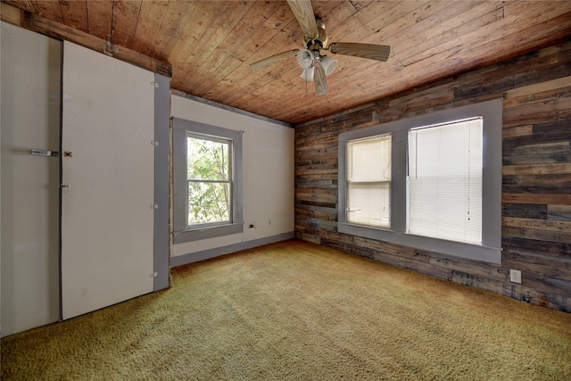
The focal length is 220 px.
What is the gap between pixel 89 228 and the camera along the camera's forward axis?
1.95m

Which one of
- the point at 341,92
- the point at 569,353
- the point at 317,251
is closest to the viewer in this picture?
the point at 569,353

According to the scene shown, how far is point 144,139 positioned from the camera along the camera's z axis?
227 cm

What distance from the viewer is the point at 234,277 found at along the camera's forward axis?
275 cm

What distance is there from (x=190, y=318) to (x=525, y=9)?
3.60 metres

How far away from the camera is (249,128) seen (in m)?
3.91

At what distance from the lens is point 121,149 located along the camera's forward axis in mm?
2123

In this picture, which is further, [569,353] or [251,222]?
[251,222]

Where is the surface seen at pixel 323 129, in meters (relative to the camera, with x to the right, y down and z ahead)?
(0.72, -1.15, 4.11)

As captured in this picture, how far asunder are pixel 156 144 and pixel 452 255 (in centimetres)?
366

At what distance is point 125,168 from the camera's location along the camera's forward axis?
214cm

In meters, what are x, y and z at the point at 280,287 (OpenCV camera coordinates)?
(-0.06, 1.11, 2.48)

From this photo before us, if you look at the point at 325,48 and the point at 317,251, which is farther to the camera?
the point at 317,251

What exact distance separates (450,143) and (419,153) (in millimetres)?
341

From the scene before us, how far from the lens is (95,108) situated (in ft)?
6.49

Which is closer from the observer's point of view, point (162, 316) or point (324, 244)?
point (162, 316)

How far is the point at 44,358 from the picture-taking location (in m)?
1.46

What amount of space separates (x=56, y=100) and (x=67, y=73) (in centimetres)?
25

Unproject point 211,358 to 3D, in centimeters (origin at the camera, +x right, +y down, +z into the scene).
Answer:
(-51, 115, 148)

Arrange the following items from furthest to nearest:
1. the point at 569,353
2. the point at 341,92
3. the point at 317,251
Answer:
1. the point at 317,251
2. the point at 341,92
3. the point at 569,353

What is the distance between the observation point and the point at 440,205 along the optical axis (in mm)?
2746

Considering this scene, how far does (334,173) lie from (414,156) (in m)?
1.33

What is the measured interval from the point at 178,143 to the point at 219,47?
1460 mm
